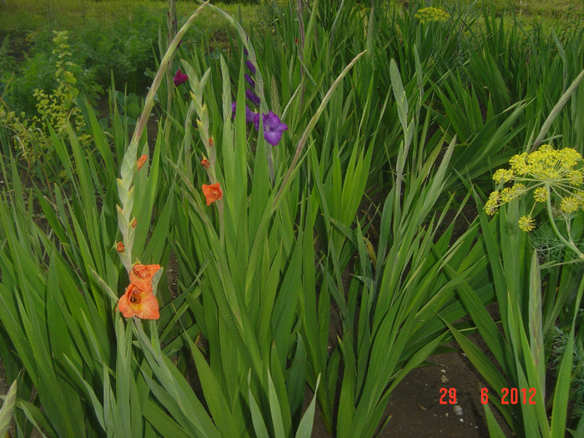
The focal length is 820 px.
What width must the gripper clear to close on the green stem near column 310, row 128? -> 0.01 m
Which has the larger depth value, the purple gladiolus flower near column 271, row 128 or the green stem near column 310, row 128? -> The purple gladiolus flower
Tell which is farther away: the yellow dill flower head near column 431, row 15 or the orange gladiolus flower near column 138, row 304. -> The yellow dill flower head
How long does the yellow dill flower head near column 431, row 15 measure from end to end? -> 0.15 m
